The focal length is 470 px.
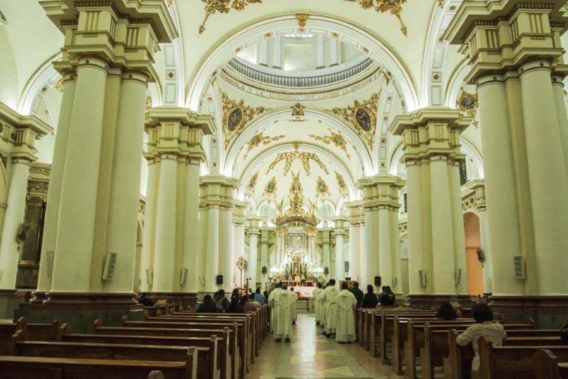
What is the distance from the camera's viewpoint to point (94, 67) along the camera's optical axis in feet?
22.7

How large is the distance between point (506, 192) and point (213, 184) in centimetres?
1374

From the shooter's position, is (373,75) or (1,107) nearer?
(1,107)

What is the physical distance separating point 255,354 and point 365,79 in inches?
552

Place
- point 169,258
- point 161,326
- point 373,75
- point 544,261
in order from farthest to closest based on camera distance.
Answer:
1. point 373,75
2. point 169,258
3. point 544,261
4. point 161,326

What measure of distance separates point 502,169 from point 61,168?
21.9 ft

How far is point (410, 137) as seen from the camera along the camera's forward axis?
12.7 metres

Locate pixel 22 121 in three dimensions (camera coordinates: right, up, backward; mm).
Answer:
(-7129, 1849, -12781)

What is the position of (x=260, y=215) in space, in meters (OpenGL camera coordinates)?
(-1.81, -1.96, -35.94)

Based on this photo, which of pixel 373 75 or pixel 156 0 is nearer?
pixel 156 0

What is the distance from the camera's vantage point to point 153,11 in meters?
7.44

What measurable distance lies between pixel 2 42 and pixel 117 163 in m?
7.77

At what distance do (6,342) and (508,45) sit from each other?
25.4 ft

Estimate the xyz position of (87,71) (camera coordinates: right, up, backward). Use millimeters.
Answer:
(-2875, 1731, -6859)

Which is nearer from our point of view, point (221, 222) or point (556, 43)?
point (556, 43)

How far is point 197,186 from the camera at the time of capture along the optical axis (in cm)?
1259

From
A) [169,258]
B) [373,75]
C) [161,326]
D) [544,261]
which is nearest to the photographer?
[161,326]

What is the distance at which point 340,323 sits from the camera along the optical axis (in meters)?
10.8

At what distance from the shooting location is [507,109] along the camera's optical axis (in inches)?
294

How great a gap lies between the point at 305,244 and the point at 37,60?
24.8 m

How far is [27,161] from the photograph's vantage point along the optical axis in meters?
13.0

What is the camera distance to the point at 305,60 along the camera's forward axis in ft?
77.0

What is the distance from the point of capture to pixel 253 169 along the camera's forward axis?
27047 millimetres
